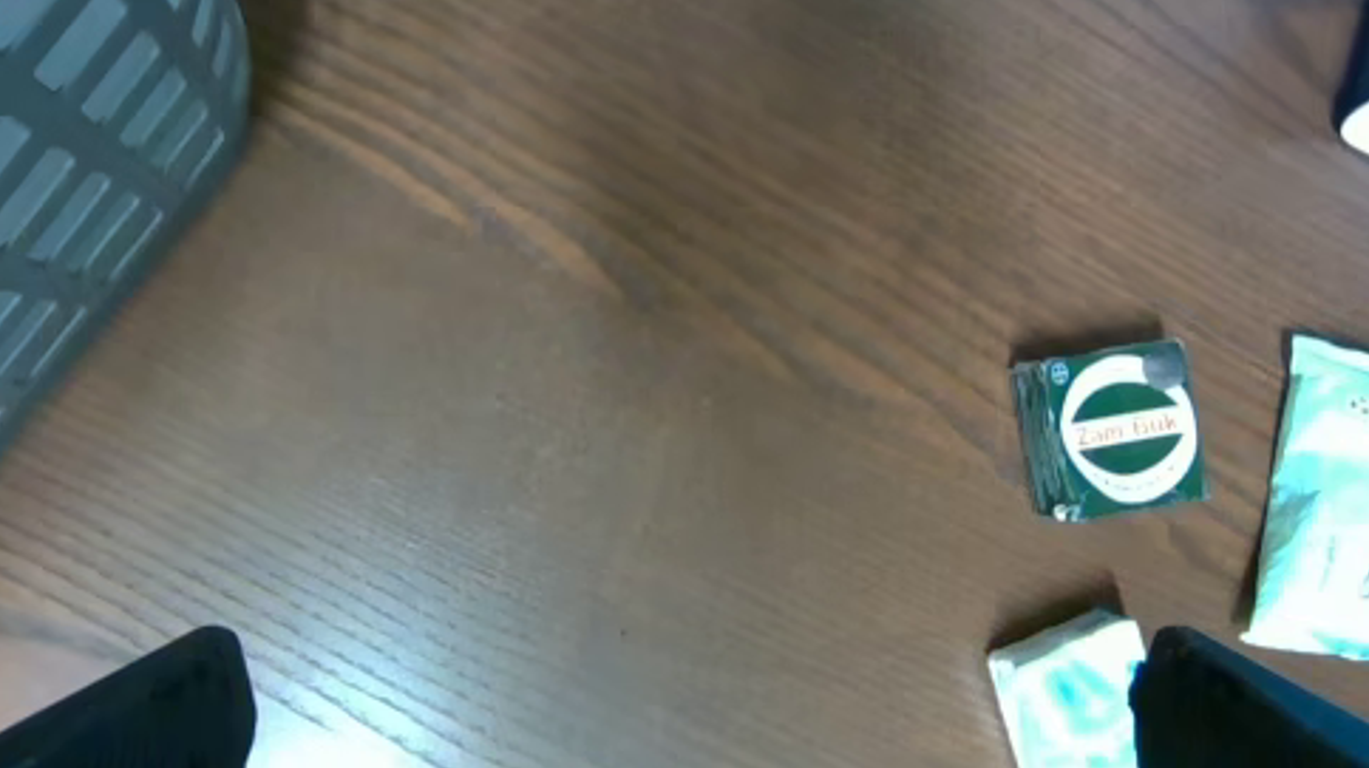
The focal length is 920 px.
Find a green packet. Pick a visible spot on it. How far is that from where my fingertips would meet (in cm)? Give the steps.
Where the fingertips would meet: pixel (673, 681), depth ≈ 9.5 cm
Green packet: pixel (1109, 423), depth ≈ 34.4 cm
Forward = object depth - fingertip depth = 34.4 - 9.5 = 24.9 cm
Right of the fingertips ≈ 16.1 cm
Down from the fingertips ≈ -0.8 cm
Distance = √(forward² + right² + down²) = √(24.9² + 16.1² + (-0.8)²) = 29.7 cm
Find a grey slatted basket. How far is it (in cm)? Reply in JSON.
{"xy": [12, 38], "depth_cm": 18.2}
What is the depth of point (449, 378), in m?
0.333
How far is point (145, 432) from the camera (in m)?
0.315
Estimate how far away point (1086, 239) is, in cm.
38.0
